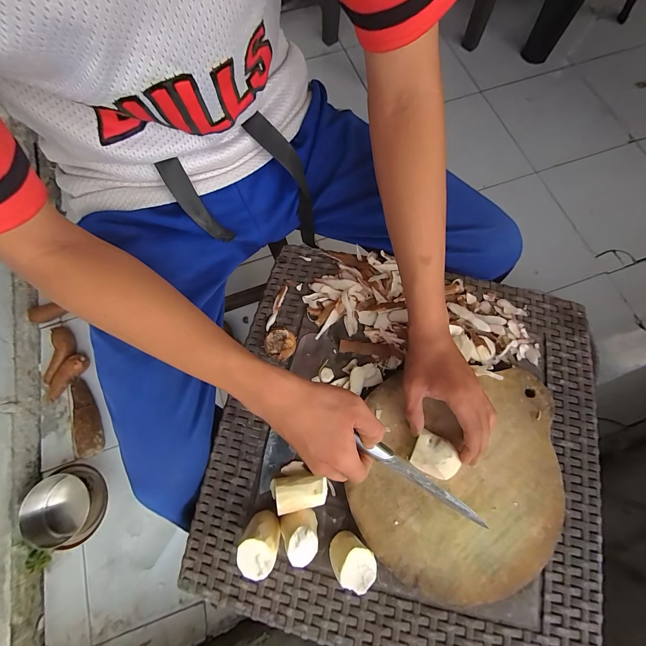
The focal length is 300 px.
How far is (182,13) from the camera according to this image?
0.170 m

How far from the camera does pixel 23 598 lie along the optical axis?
65.8 centimetres

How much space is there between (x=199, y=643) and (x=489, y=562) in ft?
2.286

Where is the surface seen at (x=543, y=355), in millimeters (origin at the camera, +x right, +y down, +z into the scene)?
(287, 42, 390)

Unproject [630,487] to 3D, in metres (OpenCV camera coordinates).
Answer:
(0.585, 0.313, 0.570)

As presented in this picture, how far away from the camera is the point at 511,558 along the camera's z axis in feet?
1.012

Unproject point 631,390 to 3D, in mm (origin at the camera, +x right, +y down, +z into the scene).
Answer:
(905, 199, 879)

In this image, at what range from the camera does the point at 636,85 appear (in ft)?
3.763

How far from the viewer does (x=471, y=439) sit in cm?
30.8

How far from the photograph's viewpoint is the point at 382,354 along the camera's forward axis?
1.280 feet

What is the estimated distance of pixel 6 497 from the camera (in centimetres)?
69.4

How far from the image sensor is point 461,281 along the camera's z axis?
0.421 meters

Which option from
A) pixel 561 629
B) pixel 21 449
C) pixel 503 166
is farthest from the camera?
pixel 503 166

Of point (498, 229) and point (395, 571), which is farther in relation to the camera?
point (498, 229)

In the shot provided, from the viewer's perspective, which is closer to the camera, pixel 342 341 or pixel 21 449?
pixel 342 341

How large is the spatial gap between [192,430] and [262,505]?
0.117 m

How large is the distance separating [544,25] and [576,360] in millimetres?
1405

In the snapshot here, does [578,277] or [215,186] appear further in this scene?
[578,277]

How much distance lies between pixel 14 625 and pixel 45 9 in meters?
1.059

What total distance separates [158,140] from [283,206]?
14.7cm

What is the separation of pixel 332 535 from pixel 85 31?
449mm

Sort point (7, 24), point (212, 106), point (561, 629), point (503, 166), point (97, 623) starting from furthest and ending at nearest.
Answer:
point (503, 166) > point (97, 623) > point (561, 629) > point (212, 106) > point (7, 24)

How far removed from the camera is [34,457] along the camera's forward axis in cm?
76.6
